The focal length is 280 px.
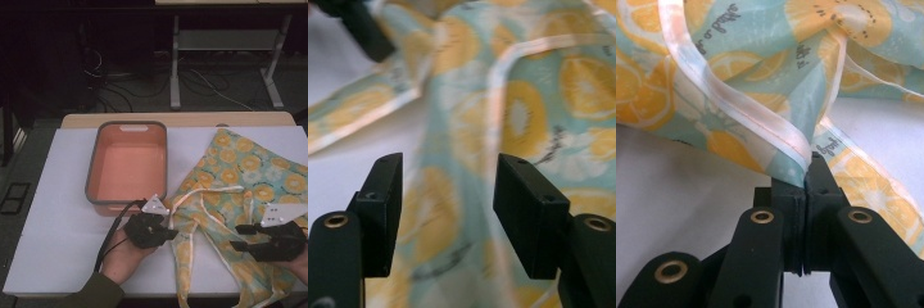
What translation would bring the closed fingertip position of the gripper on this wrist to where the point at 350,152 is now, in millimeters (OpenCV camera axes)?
(-70, -8, 75)

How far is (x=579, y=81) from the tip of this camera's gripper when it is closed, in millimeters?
159

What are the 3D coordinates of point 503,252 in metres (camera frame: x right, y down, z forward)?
(0.019, 0.045, 0.132)

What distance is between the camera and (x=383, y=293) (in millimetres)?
140

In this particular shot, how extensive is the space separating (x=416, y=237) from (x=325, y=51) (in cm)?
19.8

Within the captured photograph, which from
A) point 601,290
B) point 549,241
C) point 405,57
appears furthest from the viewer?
point 405,57

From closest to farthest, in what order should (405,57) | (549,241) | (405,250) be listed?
1. (549,241)
2. (405,250)
3. (405,57)

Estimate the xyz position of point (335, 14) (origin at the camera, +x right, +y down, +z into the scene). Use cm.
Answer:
(-8.4, -9.3, 17.4)

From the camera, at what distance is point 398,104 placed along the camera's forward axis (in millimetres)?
199

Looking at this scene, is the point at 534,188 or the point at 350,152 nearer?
the point at 534,188

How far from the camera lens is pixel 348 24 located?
0.595 feet

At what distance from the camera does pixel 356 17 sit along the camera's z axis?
6.96 inches

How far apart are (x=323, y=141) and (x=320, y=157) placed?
1.2 centimetres

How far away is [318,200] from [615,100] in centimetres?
22.2

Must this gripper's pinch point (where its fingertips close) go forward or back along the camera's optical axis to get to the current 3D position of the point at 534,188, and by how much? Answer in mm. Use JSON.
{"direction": "back", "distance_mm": 32}

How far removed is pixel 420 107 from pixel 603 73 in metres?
0.14

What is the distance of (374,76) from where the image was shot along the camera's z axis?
8.27 inches

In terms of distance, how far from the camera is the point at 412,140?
195 mm

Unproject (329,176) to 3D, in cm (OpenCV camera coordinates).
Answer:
(-8.9, 1.5, 17.6)

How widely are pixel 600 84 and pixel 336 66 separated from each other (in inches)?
8.48

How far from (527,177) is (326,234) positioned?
0.191ft

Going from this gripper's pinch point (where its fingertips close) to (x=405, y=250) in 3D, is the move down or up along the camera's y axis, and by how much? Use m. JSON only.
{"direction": "down", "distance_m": 0.047}

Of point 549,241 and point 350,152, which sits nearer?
point 549,241

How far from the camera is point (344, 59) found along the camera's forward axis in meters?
0.24

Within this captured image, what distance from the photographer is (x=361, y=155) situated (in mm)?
186

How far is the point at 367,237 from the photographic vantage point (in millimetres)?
68

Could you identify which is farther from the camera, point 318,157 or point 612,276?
point 318,157
